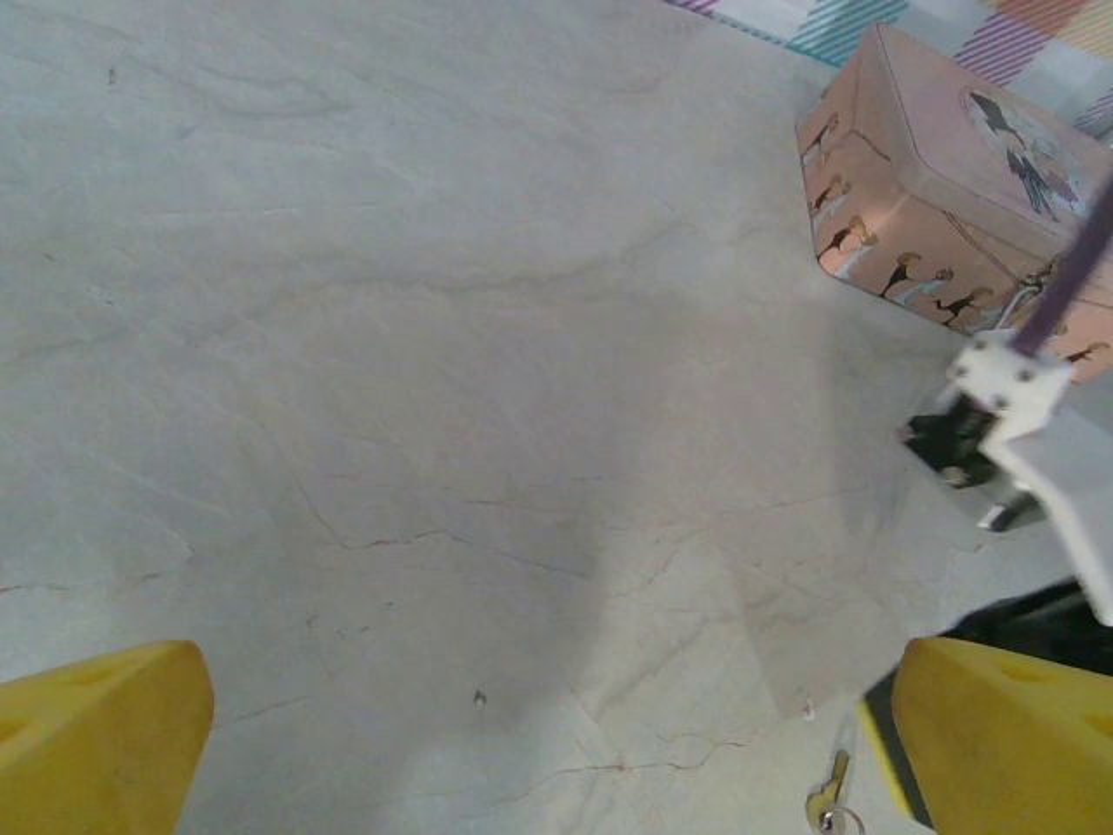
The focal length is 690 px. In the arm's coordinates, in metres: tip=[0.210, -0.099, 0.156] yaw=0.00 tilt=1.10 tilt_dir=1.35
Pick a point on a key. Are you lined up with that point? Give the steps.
Key: at (833, 799)
Where the gripper would land if lowered straight down: (366, 789)
Offset right in the image ≈ 0.175 m
Offset up in the image ≈ 0.002 m
Image right, in the arm's axes = (cos(yaw), sin(yaw)) = (cos(0.00), sin(0.00)) = (1.000, 0.000)
Image up, in the arm's axes = (-sin(yaw), cos(yaw)) = (0.000, 1.000)
Move = offset right × image right + offset up × image up = 0.175 × (1.000, 0.000) + 0.002 × (0.000, 1.000) = (0.175, 0.002) m
Goal = tip + move = (0.210, -0.099) + (0.175, 0.002) = (0.385, -0.097) m
Length of the move = √(0.175² + 0.002²) = 0.175 m
Lined up (within 0.02 m)? 0.175 ≥ 0.02, so no
